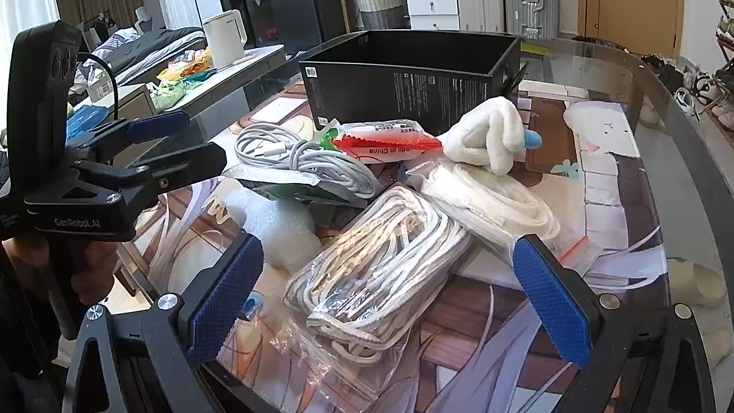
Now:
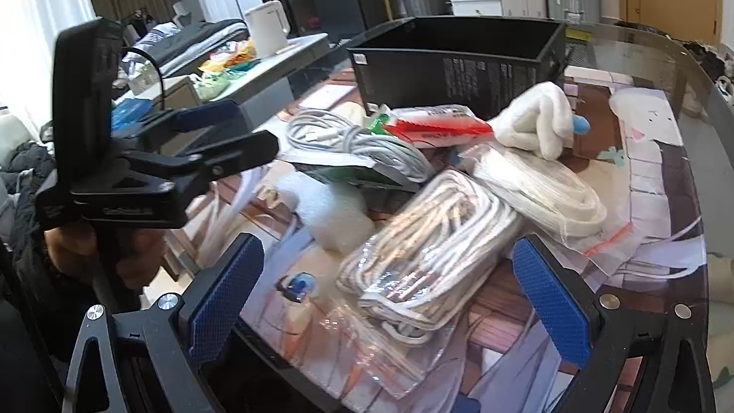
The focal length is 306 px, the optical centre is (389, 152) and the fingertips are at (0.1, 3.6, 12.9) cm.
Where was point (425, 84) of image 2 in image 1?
[375, 98]
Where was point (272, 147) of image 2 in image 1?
[219, 161]
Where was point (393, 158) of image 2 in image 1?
[340, 173]
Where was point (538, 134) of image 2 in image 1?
[488, 149]
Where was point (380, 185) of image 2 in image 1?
[328, 201]
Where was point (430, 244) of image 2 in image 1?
[377, 262]
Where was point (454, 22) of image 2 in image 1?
[408, 35]
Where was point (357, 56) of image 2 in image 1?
[308, 70]
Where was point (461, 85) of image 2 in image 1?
[411, 100]
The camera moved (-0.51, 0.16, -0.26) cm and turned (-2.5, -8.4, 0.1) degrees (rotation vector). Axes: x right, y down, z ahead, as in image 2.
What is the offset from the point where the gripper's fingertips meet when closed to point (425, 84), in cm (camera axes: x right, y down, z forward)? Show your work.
In image 1: (375, 98)
Lens distortion: small
Corrected for the turn = (375, 98) rotated by (2.5, 8.4, -0.1) degrees = (420, 84)
Disparity in x = 420 - 425 = -5 px, too small to triangulate
Depth by eye ≈ 23.8 cm
Right of the camera = (x - centre x) × depth / focal length = (425 - 389) × 23.8 / 306 = 2.8 cm
Down from the camera = (y - centre y) × depth / focal length = (84 - 152) × 23.8 / 306 = -5.3 cm
From the fingertips = (right, down, depth) - fingertips = (2.8, -5.3, 23.8) - (0.1, 3.6, 12.9) = (2.7, -8.9, 10.9) cm
Between the fingers? no
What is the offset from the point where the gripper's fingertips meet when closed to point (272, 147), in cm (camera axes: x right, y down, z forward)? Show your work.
In image 1: (219, 161)
Lens distortion: too large to triangulate
Depth by eye ≈ 16.0 cm
Right of the camera ≈ -6.4 cm
Down from the camera ≈ -0.3 cm
From the fingertips = (right, down, depth) - fingertips = (-6.4, -0.3, 16.0) - (0.1, 3.6, 12.9) = (-6.5, -3.9, 3.1) cm
Between the fingers? no
